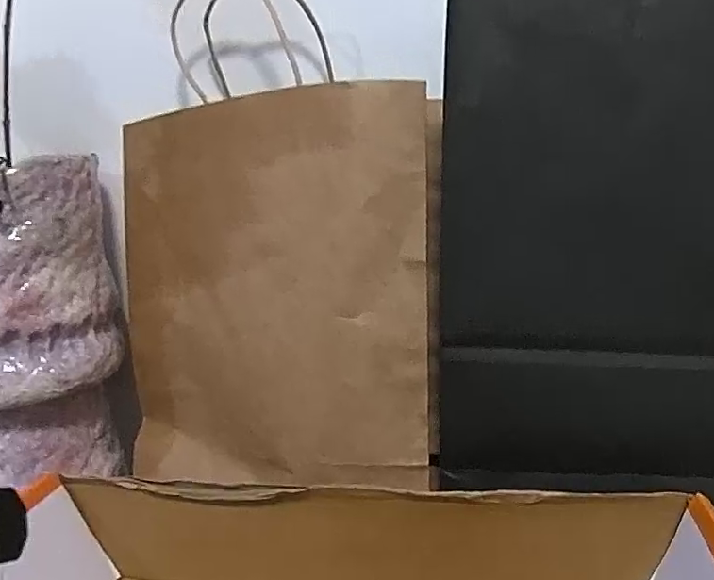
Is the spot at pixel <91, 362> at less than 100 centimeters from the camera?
Yes.
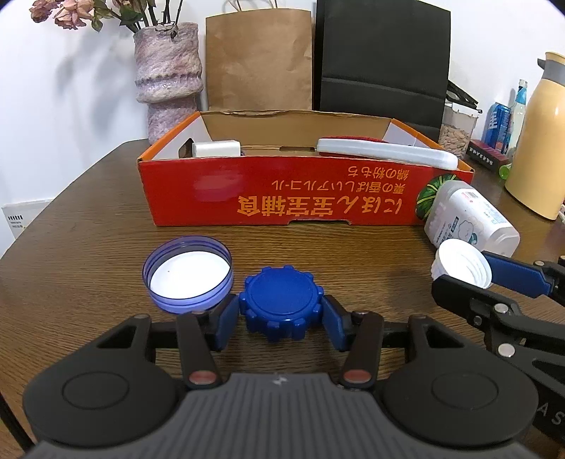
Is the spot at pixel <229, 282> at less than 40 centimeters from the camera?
Yes.
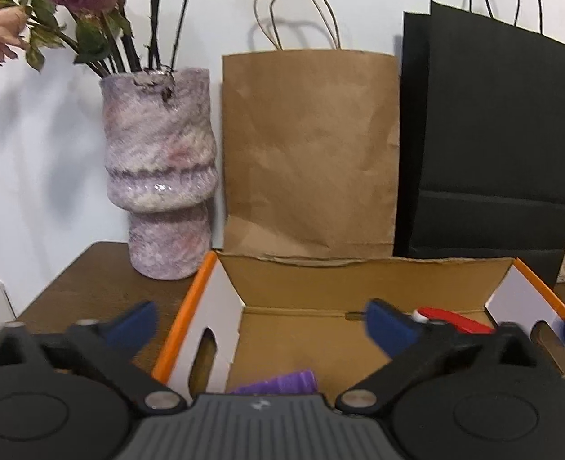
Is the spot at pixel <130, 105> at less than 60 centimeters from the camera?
Yes.
